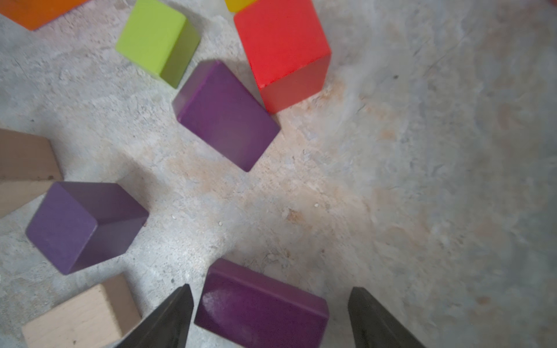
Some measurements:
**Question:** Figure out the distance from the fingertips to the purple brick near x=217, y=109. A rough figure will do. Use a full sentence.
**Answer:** The distance from the fingertips to the purple brick near x=217, y=109 is 8 centimetres.

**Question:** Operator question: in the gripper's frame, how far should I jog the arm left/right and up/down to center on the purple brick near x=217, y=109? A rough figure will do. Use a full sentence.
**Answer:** To line the gripper up with the purple brick near x=217, y=109 in its own frame, it should move 2 centimetres left and 8 centimetres up.

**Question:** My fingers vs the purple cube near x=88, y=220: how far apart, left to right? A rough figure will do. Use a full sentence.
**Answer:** Lining my fingers up with the purple cube near x=88, y=220 takes a sideways move of 8 centimetres left.

